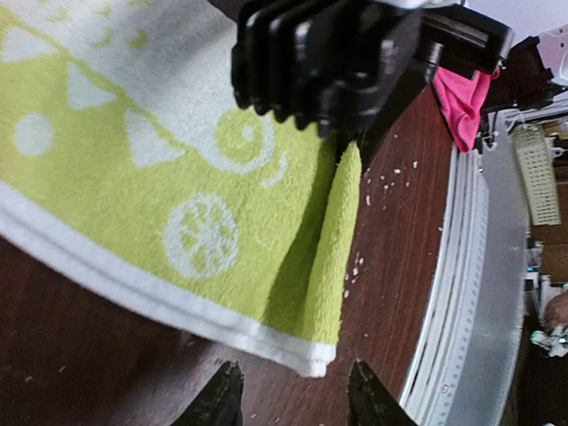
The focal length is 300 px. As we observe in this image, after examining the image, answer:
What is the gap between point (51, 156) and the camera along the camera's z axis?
0.078 meters

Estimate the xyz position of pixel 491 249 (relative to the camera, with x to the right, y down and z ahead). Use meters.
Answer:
(0.287, 0.040, 0.363)

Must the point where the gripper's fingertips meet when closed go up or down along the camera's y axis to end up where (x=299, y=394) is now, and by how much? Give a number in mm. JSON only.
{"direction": "down", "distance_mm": 42}

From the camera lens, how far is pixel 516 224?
1.656ft

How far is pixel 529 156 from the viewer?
21.77 inches

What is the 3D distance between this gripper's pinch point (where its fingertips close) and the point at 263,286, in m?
0.041

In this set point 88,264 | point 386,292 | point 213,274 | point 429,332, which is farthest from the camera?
point 429,332

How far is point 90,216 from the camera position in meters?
0.086

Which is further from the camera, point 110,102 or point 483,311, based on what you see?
point 483,311

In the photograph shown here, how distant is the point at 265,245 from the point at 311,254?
0.025m

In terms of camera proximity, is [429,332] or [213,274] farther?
[429,332]

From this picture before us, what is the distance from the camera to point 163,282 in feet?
0.328

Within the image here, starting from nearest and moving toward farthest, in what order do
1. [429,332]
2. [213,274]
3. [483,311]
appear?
[213,274] → [429,332] → [483,311]

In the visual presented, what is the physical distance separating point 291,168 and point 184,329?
0.279 feet

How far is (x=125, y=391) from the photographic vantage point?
0.307ft

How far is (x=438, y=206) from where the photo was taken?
0.853 feet

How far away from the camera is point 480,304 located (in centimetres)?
32.4

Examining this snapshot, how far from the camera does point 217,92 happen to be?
0.119 metres

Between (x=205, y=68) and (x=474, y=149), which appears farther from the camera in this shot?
(x=474, y=149)

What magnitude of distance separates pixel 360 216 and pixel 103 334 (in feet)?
0.507

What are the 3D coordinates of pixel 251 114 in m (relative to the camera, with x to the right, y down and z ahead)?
(-0.018, -0.048, 0.128)

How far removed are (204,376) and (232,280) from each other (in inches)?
1.86

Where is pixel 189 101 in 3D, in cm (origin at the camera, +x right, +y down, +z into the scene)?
(-4.2, -4.9, 11.1)

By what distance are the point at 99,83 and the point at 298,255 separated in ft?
0.365

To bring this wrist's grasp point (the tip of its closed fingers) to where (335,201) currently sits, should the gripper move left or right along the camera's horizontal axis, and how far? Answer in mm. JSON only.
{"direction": "right", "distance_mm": 19}

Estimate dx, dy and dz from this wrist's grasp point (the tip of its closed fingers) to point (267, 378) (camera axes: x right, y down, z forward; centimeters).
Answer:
(-1.3, 2.5, 4.1)

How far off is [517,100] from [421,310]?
31.7 centimetres
